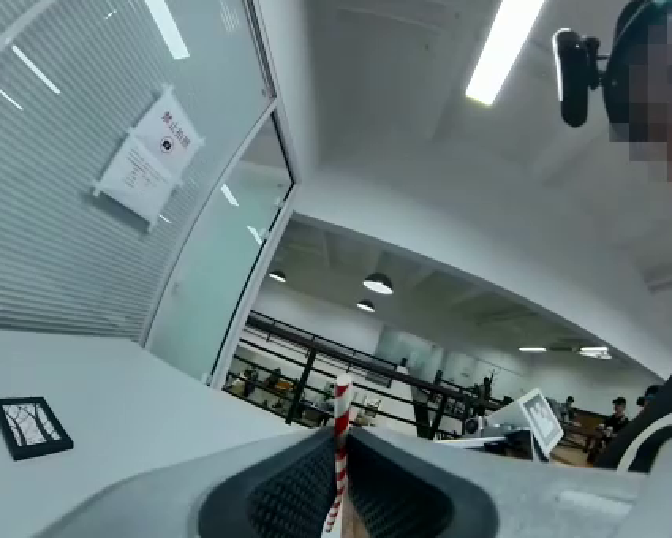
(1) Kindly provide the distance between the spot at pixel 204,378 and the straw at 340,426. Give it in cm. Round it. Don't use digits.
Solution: Two hundred sixteen centimetres
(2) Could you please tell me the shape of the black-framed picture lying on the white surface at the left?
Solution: Rectangular
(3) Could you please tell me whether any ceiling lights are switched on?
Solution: Yes, they are.
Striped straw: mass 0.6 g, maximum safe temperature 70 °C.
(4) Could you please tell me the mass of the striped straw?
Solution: The striped straw has a mass of 0.6 g.
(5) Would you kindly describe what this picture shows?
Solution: A gripper holds a red and white striped straw above a white surface with framed pictures on it, in a large indoor space with glass partitions, black railings and people in the background.
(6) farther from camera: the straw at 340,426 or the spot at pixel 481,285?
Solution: The spot at pixel 481,285
